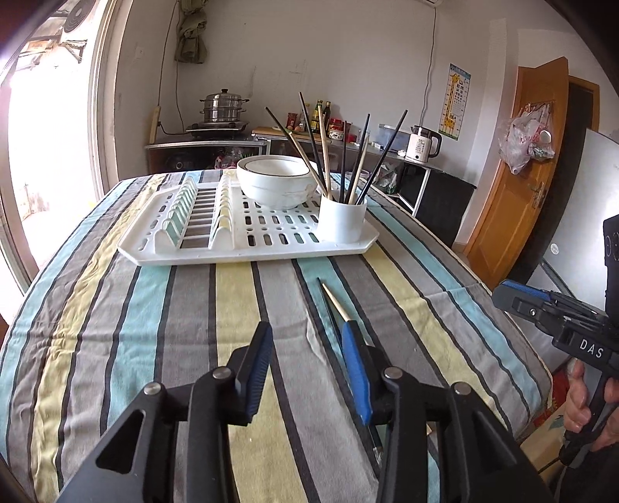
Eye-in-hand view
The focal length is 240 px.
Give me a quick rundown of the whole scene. A table with a striped cloth holds a white dish rack with white bowls and a cup of chopsticks, and more chopsticks lie loose on the cloth. Behind it is a kitchen area with a metal pot, bottles and a kettle, plus an open wooden door on the right. Black gripper jaws are in the foreground, and a hand holds another device at the right edge.
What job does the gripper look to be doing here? It looks to be picking up loose chopsticks to put in the white holder.
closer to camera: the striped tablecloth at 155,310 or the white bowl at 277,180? The striped tablecloth.
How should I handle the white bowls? Grip gently by the rim, keep level
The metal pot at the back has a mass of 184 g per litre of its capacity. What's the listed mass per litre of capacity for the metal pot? 184 g per litre
